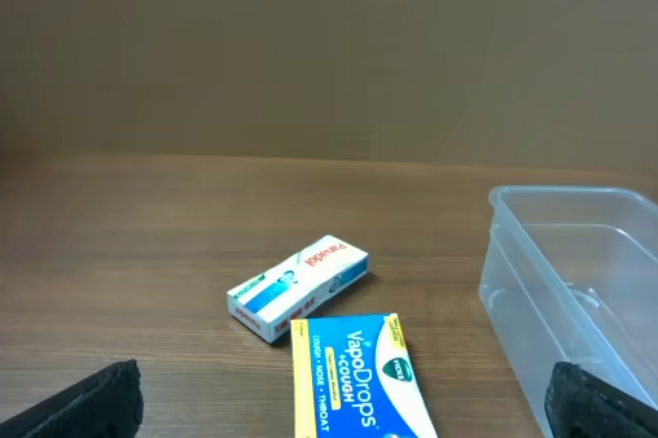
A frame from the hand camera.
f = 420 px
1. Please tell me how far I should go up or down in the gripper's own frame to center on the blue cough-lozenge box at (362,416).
down by 128 mm
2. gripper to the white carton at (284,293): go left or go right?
left
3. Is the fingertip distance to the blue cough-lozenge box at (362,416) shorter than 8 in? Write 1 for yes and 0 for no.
1
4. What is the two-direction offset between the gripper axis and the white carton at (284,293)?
left by 48 mm and down by 114 mm
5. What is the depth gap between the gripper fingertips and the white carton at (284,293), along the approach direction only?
204 mm
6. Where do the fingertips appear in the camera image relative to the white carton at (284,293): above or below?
below
